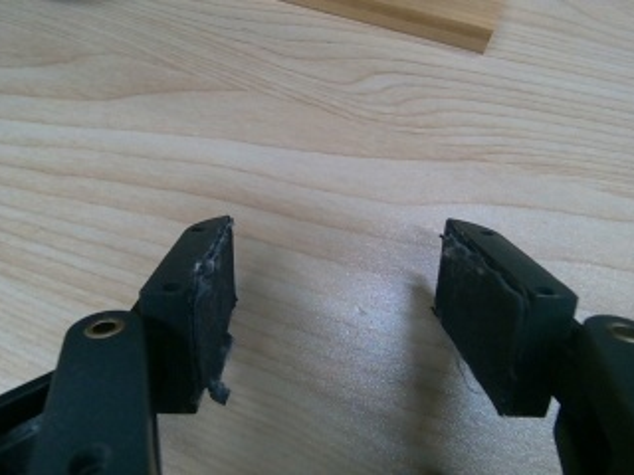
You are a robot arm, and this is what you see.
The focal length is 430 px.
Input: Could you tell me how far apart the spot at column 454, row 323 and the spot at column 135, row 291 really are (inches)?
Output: 3.1 in
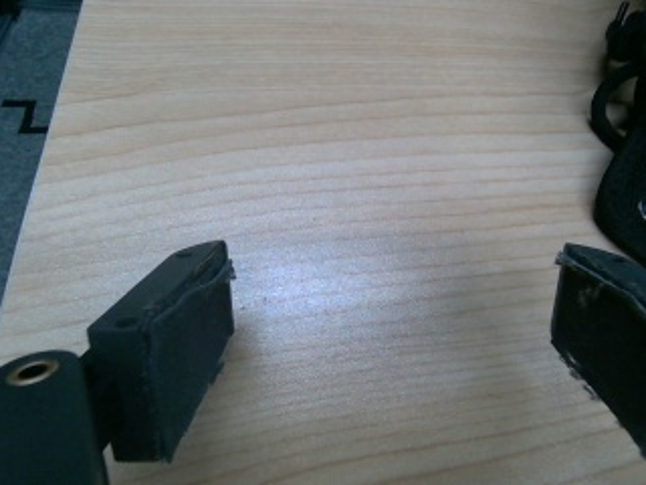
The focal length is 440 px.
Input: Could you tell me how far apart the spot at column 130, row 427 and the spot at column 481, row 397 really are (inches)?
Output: 3.2 in
